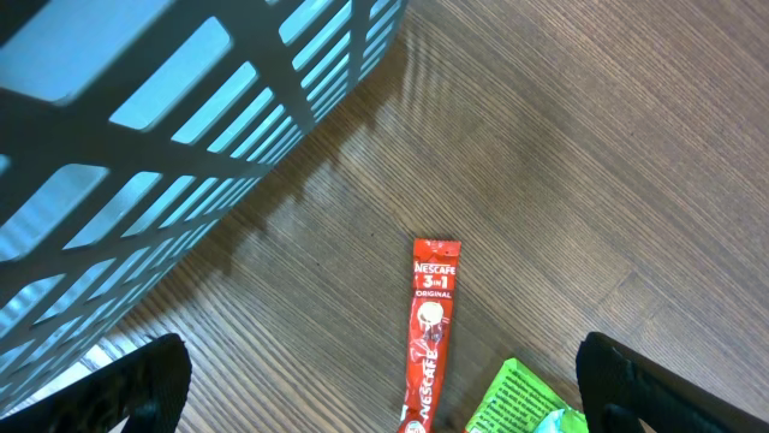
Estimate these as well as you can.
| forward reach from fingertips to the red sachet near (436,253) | 17.4cm |
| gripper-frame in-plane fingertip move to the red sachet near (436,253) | 3.7cm to the right, 7.7cm down |
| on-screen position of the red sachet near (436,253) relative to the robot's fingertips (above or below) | above |
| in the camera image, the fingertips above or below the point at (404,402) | above |
